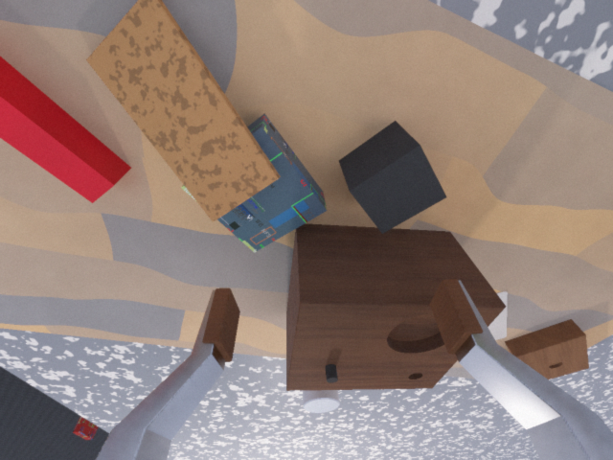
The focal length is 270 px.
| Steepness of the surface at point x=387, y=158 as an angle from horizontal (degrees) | 90° |
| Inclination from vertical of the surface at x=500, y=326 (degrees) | 90° |
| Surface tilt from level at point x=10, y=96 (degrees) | 89° |
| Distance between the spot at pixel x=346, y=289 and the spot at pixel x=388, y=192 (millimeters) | 53 mm |
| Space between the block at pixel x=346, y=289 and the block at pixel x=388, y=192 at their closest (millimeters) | 21 mm |
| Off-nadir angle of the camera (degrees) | 38° |
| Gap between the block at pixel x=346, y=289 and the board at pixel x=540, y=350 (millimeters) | 136 mm |
